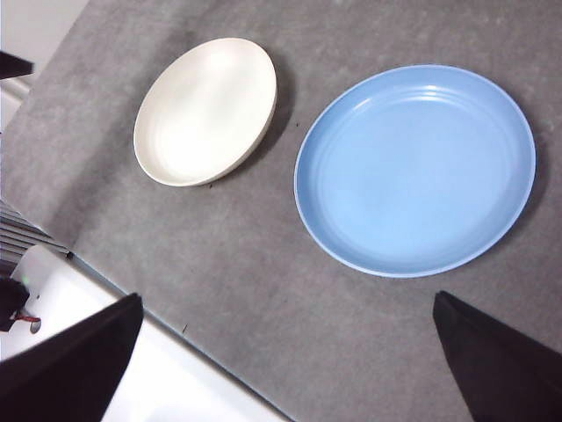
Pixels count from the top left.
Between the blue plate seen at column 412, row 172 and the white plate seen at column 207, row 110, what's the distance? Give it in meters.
A string stretched from the blue plate seen at column 412, row 172 to the white plate seen at column 207, row 110 would measure 0.272 meters.
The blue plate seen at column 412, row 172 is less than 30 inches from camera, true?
yes
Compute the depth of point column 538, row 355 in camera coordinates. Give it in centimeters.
Point column 538, row 355 is at a depth of 8.3 centimeters.
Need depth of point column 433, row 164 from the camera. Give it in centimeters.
Point column 433, row 164 sits 35.0 centimeters from the camera.
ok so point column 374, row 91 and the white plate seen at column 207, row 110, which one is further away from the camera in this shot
Of the two, point column 374, row 91 and the white plate seen at column 207, row 110, the farther is the white plate seen at column 207, row 110.
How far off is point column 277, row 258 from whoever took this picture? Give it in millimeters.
The distance between the lens and point column 277, row 258 is 389 millimeters.
